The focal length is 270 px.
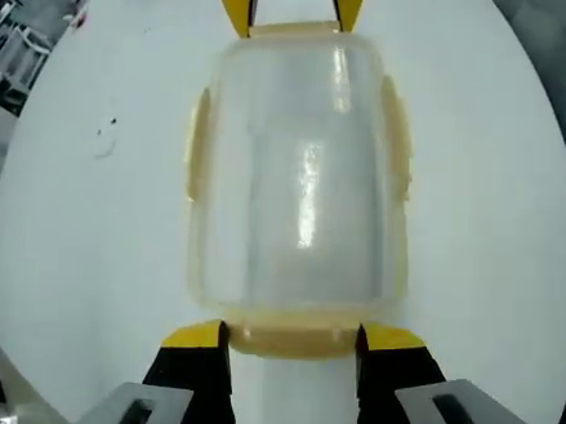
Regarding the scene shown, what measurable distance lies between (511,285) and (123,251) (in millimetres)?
396

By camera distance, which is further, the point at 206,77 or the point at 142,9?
the point at 142,9

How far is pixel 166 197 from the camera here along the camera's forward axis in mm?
272

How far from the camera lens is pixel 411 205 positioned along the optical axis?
0.213 metres

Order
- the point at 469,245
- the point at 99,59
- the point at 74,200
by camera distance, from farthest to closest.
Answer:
the point at 99,59, the point at 74,200, the point at 469,245

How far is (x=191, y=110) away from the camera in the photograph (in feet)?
0.963

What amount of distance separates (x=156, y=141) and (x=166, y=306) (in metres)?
0.188

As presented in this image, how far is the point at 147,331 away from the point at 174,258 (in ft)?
0.292

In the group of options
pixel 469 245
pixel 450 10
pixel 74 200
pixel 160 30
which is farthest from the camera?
pixel 160 30

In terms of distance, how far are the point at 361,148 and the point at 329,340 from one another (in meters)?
0.126

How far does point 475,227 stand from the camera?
195 mm

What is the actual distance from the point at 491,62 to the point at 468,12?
0.105 meters

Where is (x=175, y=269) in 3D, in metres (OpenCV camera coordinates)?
(-0.105, 0.058, 0.251)

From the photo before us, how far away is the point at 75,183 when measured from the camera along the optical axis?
1.066ft

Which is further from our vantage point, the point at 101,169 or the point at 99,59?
the point at 99,59

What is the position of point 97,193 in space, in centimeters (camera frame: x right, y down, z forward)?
(-24.8, -2.0, 30.5)

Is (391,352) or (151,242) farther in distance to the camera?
(151,242)

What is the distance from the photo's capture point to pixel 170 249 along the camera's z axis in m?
0.257

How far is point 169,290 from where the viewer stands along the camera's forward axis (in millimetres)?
248

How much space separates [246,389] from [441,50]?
0.408 metres

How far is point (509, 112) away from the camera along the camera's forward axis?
20.3 cm

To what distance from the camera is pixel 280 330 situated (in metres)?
0.111

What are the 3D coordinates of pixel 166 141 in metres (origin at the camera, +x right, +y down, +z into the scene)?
(-0.136, -0.080, 0.291)
